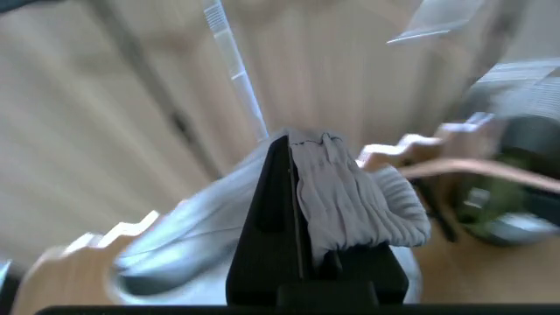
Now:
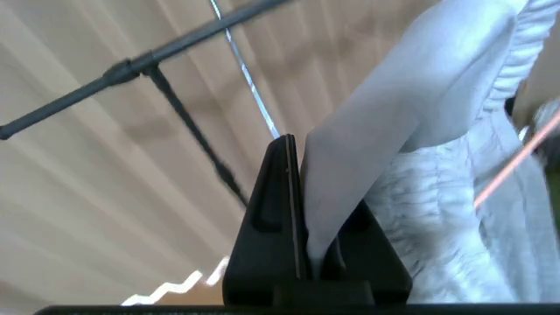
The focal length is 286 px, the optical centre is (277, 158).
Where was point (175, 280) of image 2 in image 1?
[131, 219]
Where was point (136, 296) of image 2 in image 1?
[87, 234]
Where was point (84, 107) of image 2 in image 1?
[13, 29]
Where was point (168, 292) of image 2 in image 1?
[125, 235]
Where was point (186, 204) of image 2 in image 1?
[143, 150]
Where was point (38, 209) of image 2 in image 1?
out of view
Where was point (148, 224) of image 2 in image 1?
[101, 167]
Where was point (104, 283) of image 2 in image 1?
[55, 223]
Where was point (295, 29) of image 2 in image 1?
out of view
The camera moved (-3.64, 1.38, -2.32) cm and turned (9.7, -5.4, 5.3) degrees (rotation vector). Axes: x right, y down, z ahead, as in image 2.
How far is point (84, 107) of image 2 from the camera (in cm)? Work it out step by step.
In image 1: (13, 29)
Lens distortion: small
Corrected for the turn = (13, 29) rotated by (-9.7, 5.4, -5.3) degrees = (63, 111)
Disparity in x = 63 − 84 = -21 px
Pixels from centre = 63 − 277 = -214 px
Depth = (focal length × move right − pixels from centre × move ahead) / disparity = (286 × (-3.64) − (-214) × (-2.32)) / (-21) = (-1041.04 − 496.48) / (-21) = -1537.52 / (-21) = 73.2 cm
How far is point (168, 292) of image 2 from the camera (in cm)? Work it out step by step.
In image 1: (125, 235)
Lens distortion: small
Corrected for the turn = (125, 235) rotated by (-9.7, 5.4, -5.3) degrees = (159, 298)
Disparity in x = 159 − 168 = -9 px, too small to triangulate
Depth ≈ 138.9 cm
